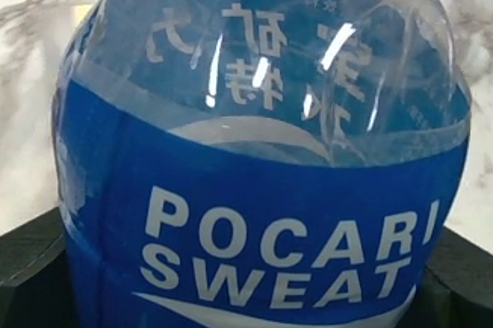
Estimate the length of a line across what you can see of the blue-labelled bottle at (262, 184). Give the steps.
Physical span ≈ 5.2 cm
Endpoints: (65, 217), (465, 152)
Span in the image = √((465 - 65)² + (217 - 152)²) = 405 px
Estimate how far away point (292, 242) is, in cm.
6.5
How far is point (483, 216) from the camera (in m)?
0.498
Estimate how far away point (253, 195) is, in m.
0.063
